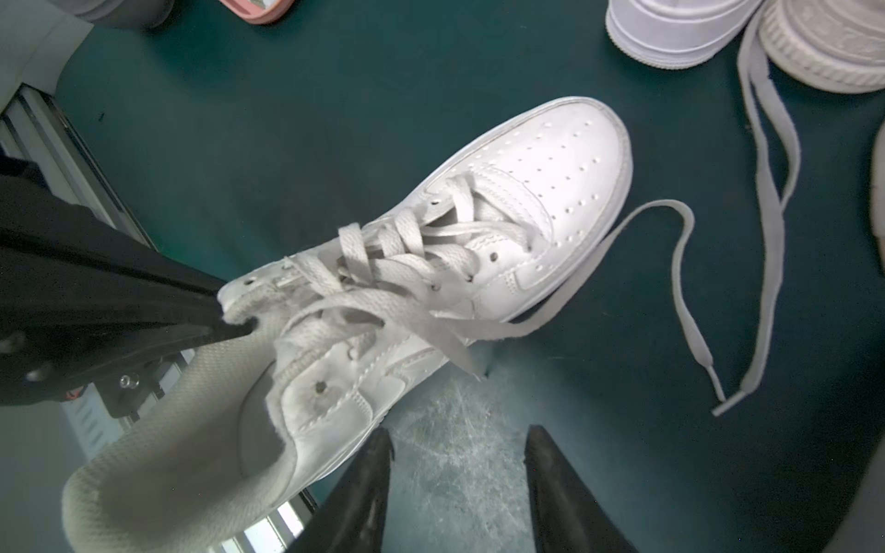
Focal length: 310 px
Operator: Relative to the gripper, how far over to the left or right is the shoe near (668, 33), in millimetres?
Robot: 119 mm to the right
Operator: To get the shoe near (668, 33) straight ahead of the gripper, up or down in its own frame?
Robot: Up
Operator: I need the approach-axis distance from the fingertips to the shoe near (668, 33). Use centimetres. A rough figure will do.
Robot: About 14 cm
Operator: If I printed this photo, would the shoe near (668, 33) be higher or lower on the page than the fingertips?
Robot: Higher
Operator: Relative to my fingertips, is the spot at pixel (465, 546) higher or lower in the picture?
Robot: Lower
